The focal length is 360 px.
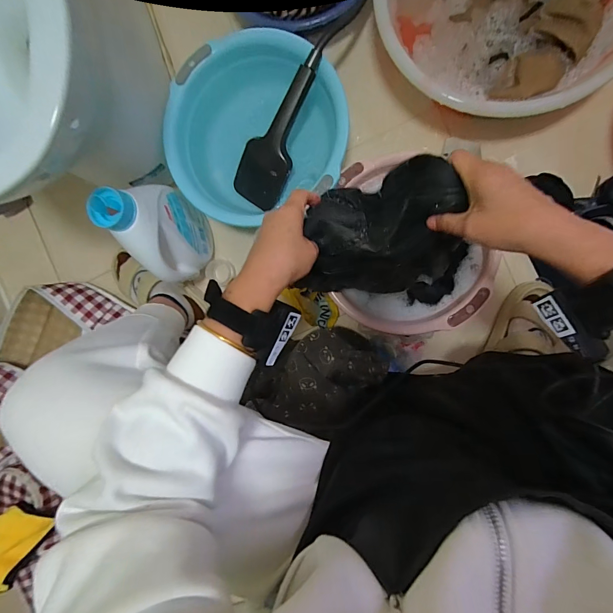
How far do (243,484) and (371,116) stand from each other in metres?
0.65

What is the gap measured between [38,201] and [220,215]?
44.5 centimetres

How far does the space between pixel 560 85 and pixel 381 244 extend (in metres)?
0.42

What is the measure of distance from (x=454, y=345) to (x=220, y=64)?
0.65 meters

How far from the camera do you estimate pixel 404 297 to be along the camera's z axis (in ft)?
2.05

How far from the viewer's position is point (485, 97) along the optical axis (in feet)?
1.85

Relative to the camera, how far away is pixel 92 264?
793 millimetres

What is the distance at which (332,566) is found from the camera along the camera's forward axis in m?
0.21

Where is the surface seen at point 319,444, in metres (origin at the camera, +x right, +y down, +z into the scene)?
(0.015, 0.163, 0.426)

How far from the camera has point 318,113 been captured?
2.170 feet

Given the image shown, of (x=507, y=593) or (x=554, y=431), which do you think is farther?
(x=554, y=431)

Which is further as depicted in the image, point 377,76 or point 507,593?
point 377,76

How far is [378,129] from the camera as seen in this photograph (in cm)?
67.6

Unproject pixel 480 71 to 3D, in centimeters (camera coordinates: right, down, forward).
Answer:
(27.2, -36.7, 56.3)

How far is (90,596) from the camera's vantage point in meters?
0.20

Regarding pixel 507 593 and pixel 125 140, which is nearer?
pixel 507 593

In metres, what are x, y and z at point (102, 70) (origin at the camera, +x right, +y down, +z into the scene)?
(-0.289, -0.334, 0.510)

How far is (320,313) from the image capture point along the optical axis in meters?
0.69

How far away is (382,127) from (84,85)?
18.91 inches

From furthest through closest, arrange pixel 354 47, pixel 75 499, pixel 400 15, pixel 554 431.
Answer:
pixel 354 47 → pixel 400 15 → pixel 554 431 → pixel 75 499

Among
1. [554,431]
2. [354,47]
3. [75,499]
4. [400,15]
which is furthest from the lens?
[354,47]

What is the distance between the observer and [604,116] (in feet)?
1.95

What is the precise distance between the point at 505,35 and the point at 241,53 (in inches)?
16.54
